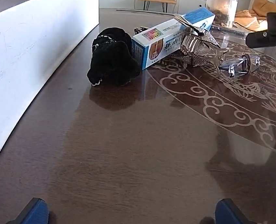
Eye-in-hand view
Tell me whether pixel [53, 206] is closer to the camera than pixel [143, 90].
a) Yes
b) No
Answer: a
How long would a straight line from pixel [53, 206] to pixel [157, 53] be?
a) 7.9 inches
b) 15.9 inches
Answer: a
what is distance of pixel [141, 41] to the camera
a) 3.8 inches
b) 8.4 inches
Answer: b
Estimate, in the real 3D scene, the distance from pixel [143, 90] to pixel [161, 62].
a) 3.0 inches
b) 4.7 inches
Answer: a
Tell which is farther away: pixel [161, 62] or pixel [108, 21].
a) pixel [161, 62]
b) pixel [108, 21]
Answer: b
